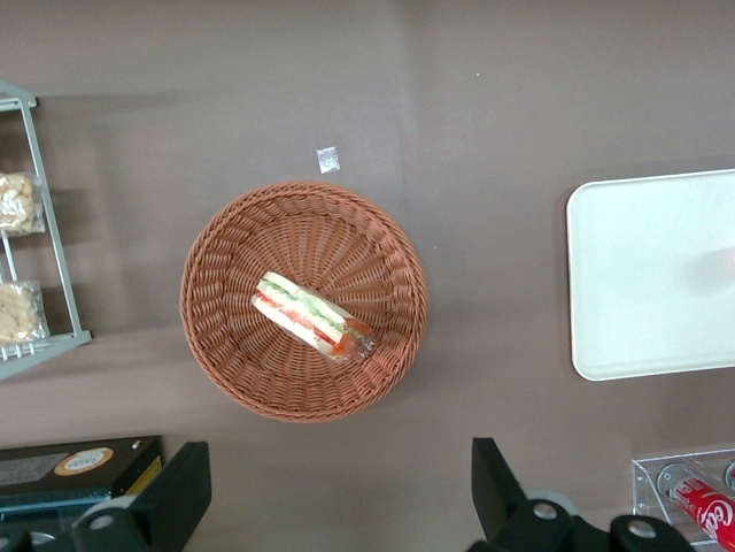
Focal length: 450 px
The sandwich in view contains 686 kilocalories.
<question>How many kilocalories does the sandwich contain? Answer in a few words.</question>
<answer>686 kilocalories</answer>
<question>Left or right of the claw is the basket seen at (230, 357)? Reply in plain English.</question>
<answer>Left, as far as I can tell.</answer>
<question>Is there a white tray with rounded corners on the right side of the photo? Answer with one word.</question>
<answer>Yes</answer>
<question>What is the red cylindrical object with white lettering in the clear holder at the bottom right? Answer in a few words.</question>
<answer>A soda can</answer>
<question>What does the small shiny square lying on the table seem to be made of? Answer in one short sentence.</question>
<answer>It seems to be made of shiny silvery foil or plastic.</answer>
